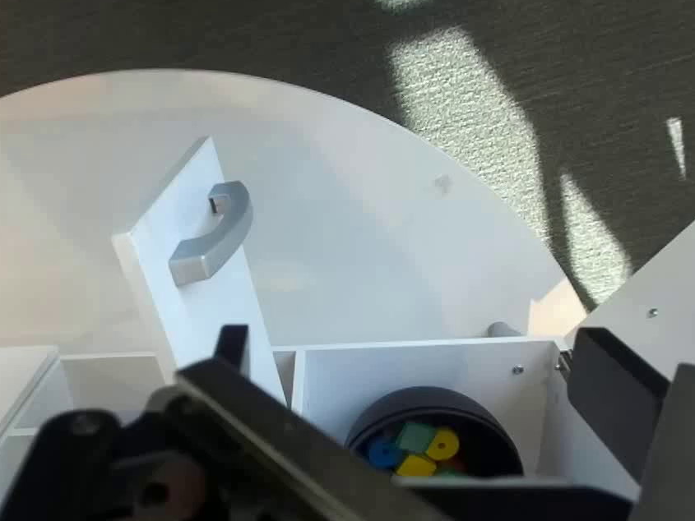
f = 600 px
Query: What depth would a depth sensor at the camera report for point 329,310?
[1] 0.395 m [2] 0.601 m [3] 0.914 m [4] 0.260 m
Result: [2]
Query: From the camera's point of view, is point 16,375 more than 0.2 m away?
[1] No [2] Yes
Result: [2]
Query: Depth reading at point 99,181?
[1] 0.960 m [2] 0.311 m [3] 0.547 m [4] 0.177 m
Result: [3]
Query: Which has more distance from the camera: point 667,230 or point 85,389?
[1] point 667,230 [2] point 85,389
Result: [1]
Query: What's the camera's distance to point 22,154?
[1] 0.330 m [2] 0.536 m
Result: [2]
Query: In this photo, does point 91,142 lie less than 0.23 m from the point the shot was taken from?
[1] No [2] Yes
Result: [1]
